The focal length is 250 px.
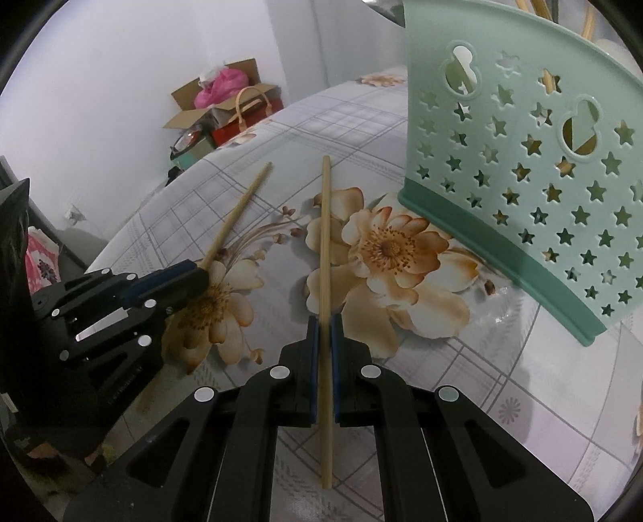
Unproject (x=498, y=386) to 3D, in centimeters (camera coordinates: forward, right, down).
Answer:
(8.8, 8.1, 5.9)

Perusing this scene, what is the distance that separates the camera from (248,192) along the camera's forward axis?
208mm

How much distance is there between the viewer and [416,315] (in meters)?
0.117

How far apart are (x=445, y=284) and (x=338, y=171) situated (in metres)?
0.146

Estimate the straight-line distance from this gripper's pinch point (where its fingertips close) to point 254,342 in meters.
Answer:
0.044

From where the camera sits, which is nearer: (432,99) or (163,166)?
(432,99)

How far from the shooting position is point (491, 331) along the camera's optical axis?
0.104 metres

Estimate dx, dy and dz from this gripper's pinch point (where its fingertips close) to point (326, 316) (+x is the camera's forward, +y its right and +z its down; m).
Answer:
(-0.008, -0.003, -0.011)

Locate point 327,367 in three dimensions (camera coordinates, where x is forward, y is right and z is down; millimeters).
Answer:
(109, -1, 48)

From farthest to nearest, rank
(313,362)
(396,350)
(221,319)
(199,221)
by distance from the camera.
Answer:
(199,221) > (221,319) > (396,350) > (313,362)

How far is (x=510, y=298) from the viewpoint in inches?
4.34

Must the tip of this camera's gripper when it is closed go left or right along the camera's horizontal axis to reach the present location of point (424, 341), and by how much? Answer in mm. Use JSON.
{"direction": "right", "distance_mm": 44}

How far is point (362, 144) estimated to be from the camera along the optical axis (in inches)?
9.43

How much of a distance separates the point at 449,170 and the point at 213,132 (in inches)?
41.80

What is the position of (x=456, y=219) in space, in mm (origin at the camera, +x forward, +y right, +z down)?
(128, 72, -25)

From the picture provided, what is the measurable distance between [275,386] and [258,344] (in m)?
0.064

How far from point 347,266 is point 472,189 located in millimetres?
80

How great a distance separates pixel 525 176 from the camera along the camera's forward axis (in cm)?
7.6

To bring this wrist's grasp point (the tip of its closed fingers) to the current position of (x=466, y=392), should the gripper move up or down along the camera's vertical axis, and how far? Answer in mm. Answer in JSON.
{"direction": "down", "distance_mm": 23}

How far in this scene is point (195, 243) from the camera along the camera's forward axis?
0.196 meters

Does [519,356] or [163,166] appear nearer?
[519,356]

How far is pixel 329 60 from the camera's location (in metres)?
0.847

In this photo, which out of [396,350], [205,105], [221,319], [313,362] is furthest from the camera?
[205,105]

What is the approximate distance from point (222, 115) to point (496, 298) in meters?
1.080

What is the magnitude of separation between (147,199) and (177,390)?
1.341 m

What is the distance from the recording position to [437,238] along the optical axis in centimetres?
13.9

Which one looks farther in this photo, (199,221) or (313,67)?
(313,67)
